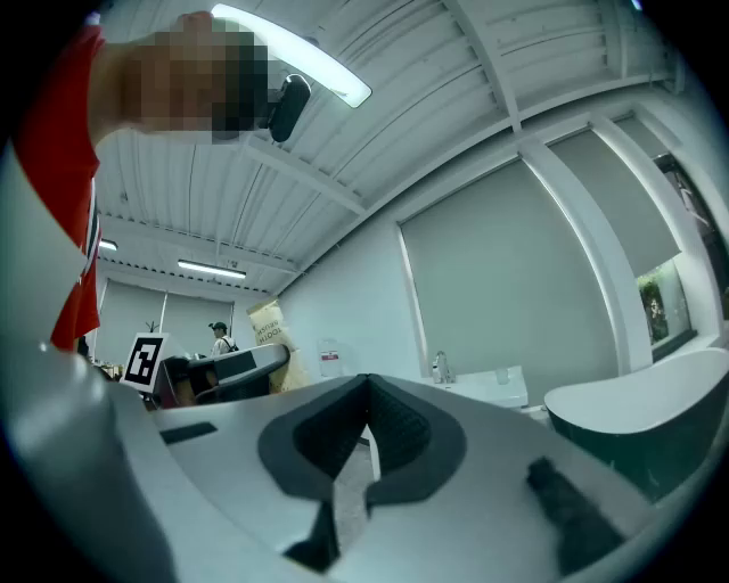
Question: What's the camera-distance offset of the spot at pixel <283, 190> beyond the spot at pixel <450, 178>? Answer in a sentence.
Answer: I'd say 0.28m.

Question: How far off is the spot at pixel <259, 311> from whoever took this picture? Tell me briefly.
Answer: 0.20m, roughly.

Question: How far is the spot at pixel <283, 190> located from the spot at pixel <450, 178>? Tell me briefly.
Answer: Approximately 1.81m.

